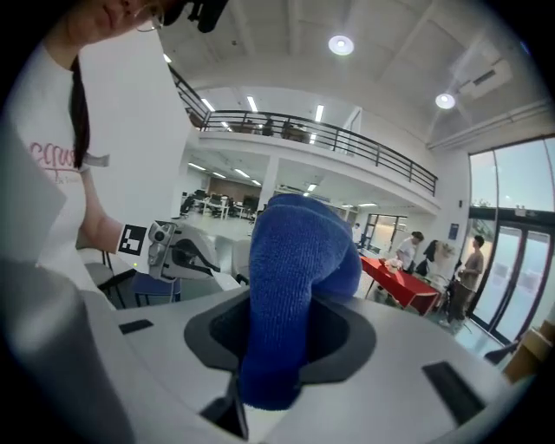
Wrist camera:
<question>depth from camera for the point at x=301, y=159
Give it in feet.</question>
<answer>10 ft</answer>
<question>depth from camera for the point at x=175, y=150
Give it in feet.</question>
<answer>4 ft</answer>
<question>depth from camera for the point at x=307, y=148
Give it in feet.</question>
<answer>9 ft</answer>
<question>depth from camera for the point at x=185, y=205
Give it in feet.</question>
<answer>16 ft</answer>
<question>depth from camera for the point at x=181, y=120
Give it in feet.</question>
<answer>4 ft</answer>
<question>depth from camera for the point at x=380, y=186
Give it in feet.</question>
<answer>9 ft</answer>
